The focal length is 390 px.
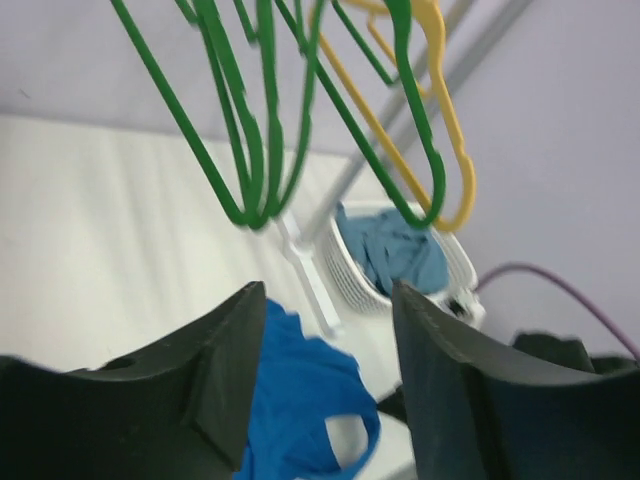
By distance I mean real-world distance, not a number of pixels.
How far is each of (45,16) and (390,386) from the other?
2.551ft

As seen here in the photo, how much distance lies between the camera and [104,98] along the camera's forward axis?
675 millimetres

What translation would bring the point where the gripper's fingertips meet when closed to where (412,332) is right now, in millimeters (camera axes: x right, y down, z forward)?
(24, 7, -37)

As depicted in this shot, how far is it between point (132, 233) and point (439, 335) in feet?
2.010

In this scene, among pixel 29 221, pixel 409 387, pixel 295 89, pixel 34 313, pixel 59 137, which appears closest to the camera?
pixel 409 387

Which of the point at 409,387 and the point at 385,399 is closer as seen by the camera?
the point at 409,387

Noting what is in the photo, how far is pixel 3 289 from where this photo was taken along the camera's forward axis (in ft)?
1.553

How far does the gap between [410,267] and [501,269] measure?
25.4 centimetres

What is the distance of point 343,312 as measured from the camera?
2.384ft

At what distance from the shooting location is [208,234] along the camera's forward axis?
681 millimetres

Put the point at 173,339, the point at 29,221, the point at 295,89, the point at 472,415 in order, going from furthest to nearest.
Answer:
the point at 295,89, the point at 29,221, the point at 173,339, the point at 472,415

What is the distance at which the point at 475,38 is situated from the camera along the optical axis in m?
0.904

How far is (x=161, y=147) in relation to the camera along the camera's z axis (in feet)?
2.454

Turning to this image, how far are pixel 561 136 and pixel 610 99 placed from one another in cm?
9.9

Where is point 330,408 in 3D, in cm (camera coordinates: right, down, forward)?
(0.8, 25.4, 58.9)

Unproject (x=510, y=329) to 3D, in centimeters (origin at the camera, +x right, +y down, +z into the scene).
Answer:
(42.3, 20.3, 88.6)

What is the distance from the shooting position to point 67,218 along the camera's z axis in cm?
56.9

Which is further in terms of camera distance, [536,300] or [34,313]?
[536,300]

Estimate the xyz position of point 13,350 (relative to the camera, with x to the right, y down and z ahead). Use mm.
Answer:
(-357, 126, 443)

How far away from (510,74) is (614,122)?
24.8 centimetres

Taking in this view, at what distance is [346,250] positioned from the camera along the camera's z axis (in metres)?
0.703

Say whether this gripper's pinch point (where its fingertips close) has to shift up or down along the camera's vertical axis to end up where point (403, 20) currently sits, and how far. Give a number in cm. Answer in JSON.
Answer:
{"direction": "up", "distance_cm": 22.6}

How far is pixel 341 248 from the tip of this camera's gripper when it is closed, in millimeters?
556

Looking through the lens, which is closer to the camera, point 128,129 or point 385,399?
point 385,399

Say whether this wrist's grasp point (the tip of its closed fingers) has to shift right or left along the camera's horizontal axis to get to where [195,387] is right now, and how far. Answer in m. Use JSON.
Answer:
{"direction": "left", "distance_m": 0.026}

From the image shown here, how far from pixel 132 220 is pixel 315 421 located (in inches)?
16.53

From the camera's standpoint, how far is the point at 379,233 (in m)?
0.798
